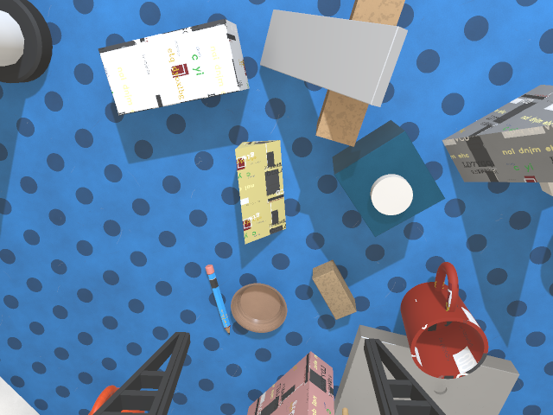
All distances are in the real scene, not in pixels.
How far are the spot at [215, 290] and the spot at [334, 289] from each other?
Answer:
roughly 0.149 m
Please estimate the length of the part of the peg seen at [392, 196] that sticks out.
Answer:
roughly 0.010 m
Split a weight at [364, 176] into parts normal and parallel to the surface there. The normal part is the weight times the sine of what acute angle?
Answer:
roughly 90 deg
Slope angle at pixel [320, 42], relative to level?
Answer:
roughly 52 deg
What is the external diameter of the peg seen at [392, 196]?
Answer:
roughly 0.036 m
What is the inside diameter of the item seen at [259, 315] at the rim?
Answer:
roughly 0.067 m
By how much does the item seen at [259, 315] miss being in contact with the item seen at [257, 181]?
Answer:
roughly 0.063 m
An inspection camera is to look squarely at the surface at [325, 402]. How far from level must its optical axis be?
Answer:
roughly 0 deg
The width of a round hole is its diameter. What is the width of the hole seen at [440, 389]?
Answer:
roughly 0.015 m
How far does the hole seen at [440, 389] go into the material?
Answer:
roughly 0.004 m
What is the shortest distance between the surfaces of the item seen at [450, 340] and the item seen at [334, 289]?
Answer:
roughly 0.055 m
